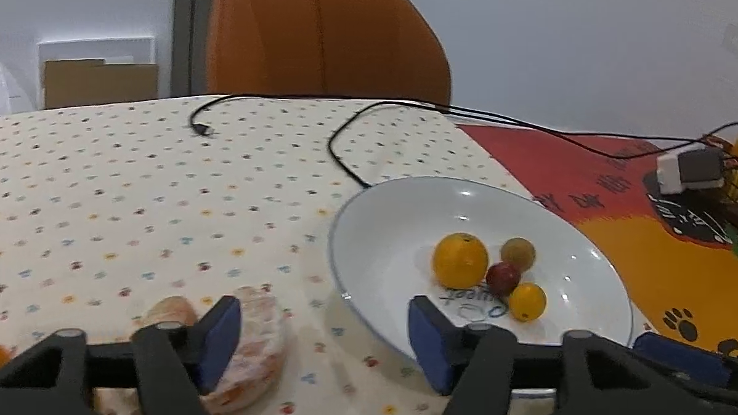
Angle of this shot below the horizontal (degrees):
32°
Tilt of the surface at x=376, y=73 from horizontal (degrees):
69°
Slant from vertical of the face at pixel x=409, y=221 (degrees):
50°
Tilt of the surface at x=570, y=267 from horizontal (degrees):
43°
